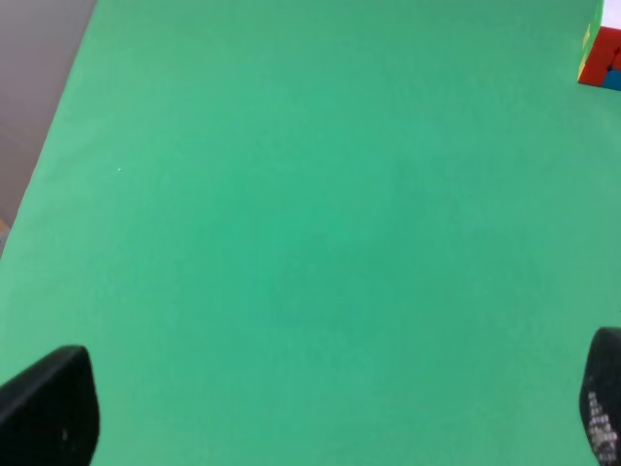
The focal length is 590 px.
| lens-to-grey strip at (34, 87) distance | 634 millimetres |
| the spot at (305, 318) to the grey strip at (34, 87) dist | 441 millimetres |
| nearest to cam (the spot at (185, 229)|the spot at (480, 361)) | The spot at (480, 361) |
